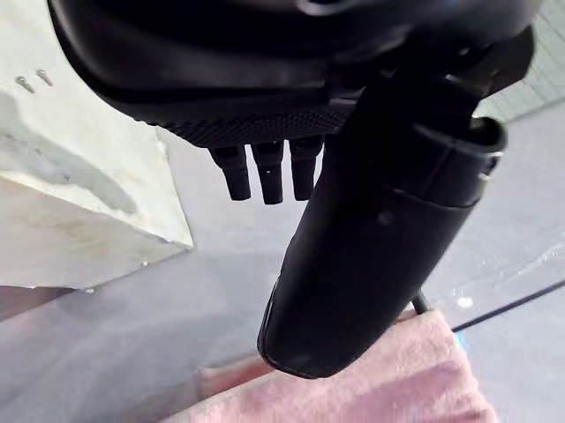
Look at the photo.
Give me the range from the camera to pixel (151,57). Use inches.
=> Approximately 1.8 inches.
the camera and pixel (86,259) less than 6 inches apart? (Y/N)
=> N.
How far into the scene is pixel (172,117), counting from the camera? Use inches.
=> Approximately 2.4 inches.
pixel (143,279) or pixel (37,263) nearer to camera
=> Pixel (37,263).
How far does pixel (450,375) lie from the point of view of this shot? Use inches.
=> Approximately 9.8 inches.
